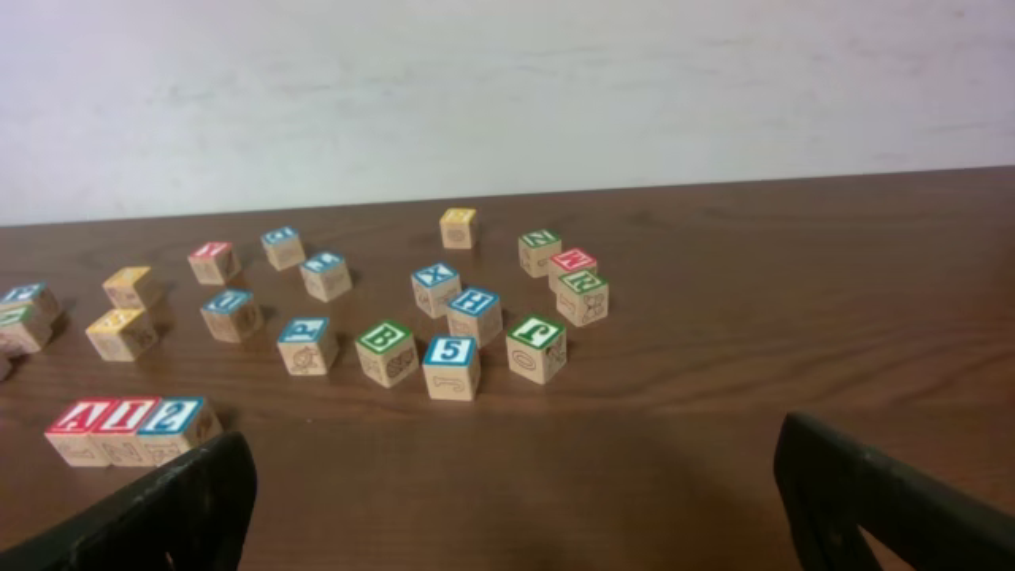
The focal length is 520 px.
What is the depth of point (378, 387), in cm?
35.6
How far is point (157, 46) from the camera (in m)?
0.54
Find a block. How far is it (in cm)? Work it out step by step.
Position in the image: (536, 340)
Edge pixels: (536, 316), (536, 383)
Apparent size = 383 - 316 = 67 px
Actual size ≈ 4.5 cm
Depth = focal length · actual size / apparent size = 520 · 4.5 / 67 = 34.9 cm
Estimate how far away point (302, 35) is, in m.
0.53
